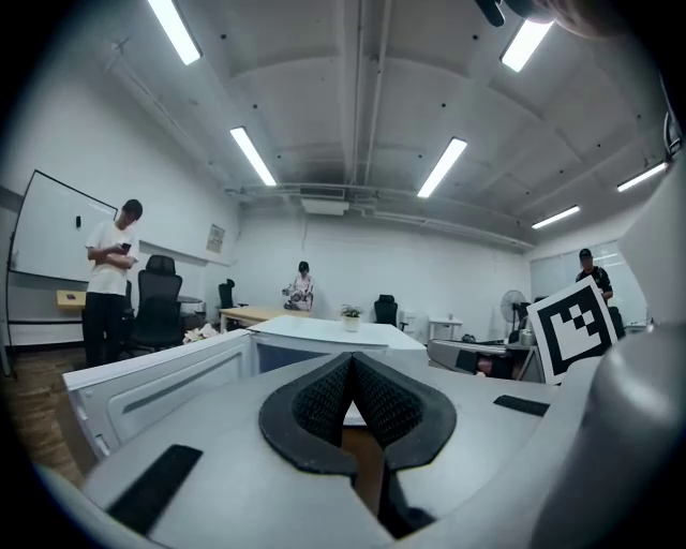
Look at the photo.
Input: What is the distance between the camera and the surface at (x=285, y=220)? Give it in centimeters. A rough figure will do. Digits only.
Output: 375
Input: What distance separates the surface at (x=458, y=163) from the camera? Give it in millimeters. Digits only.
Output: 2477
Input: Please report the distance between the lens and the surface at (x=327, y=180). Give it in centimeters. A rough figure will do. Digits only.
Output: 331
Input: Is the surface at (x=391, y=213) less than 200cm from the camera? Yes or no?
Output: No
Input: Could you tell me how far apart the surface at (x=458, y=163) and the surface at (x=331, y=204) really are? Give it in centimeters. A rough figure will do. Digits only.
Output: 272
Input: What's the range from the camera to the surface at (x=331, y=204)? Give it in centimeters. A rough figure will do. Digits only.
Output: 316
